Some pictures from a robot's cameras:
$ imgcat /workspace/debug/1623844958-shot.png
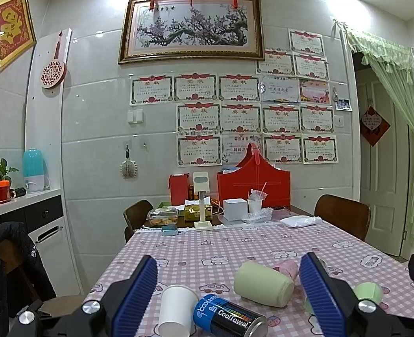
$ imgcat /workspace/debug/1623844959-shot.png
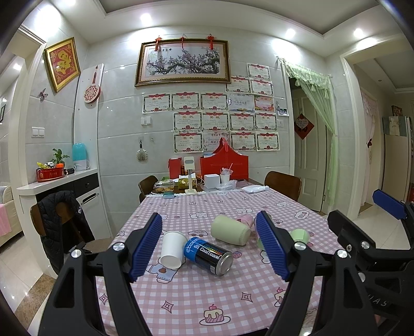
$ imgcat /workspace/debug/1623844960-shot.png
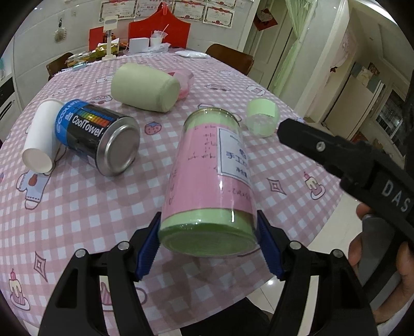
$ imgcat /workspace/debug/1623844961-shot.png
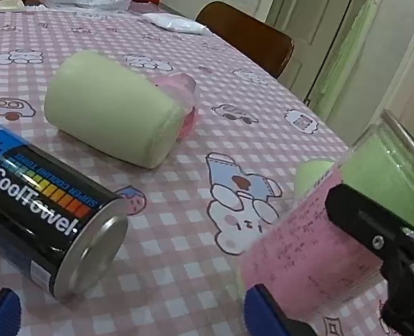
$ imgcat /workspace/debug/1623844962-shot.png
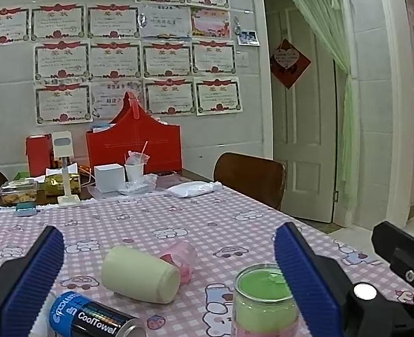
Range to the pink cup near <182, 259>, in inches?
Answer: Depth: 18.9 inches.
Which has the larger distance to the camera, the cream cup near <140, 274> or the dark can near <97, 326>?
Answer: The cream cup is farther.
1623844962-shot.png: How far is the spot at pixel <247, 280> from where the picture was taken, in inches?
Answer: The depth is 11.1 inches.
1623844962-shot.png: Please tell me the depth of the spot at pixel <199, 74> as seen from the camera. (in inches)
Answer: Depth: 62.3 inches.
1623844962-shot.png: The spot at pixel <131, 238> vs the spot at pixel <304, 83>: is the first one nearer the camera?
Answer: Yes.
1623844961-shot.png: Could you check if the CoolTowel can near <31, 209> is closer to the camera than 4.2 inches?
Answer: No.
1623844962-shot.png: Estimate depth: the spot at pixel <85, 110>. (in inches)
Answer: Approximately 53.4 inches.
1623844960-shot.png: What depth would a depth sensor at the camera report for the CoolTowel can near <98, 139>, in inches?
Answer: Looks like 4.3 inches.
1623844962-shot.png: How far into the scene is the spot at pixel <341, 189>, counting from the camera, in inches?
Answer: Maybe 92.2 inches.
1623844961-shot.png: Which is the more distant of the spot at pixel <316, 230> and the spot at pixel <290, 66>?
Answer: The spot at pixel <290, 66> is farther.
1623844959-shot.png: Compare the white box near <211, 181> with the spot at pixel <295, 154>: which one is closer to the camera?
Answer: The nearer one is the white box near <211, 181>.
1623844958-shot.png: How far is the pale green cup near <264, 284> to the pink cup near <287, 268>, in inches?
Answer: Around 3.4 inches, point to point.
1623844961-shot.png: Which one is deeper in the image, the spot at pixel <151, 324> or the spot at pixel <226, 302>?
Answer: The spot at pixel <226, 302> is further.
